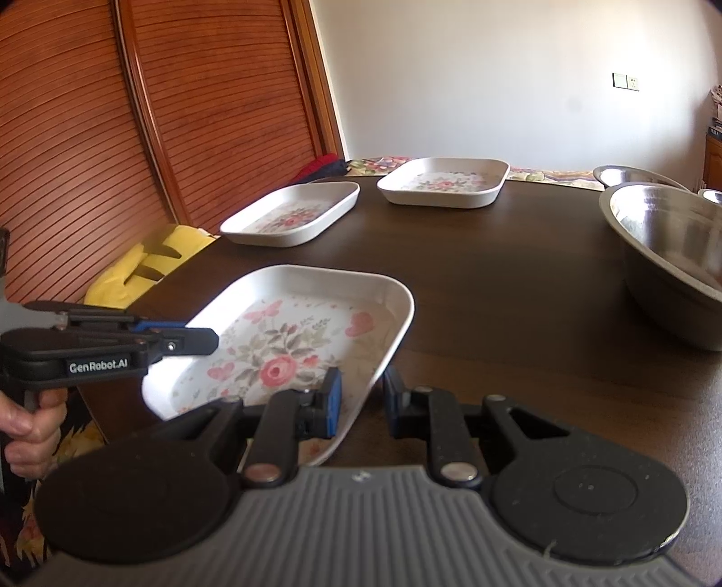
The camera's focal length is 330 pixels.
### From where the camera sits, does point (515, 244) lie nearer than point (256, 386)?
No

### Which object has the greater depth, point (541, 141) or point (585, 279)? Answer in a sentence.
Given point (541, 141) and point (585, 279), the farther one from the lens is point (541, 141).

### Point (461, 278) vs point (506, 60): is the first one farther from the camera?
No

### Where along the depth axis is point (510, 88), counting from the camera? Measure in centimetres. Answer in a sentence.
The camera sees point (510, 88) at a depth of 155.1 centimeters.

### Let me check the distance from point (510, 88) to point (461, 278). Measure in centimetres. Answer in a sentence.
The Euclidean distance from point (510, 88) to point (461, 278) measures 195.3 centimeters.

